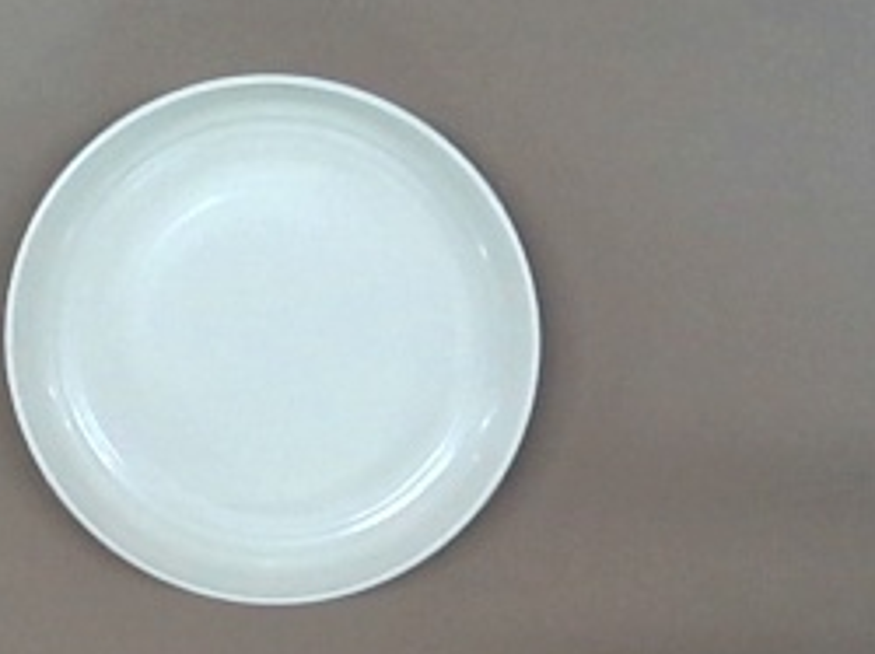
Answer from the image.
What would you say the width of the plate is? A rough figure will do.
20 centimeters
